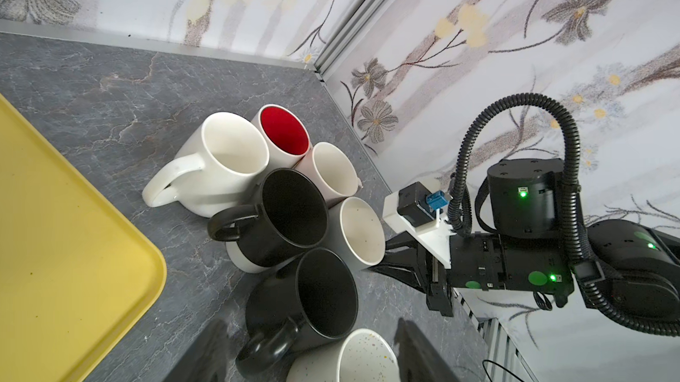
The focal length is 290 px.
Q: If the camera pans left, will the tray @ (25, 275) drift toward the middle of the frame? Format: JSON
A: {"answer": "yes"}
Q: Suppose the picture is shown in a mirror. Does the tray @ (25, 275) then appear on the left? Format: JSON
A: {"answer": "no"}
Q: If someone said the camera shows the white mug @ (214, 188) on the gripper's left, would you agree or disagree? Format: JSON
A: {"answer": "agree"}
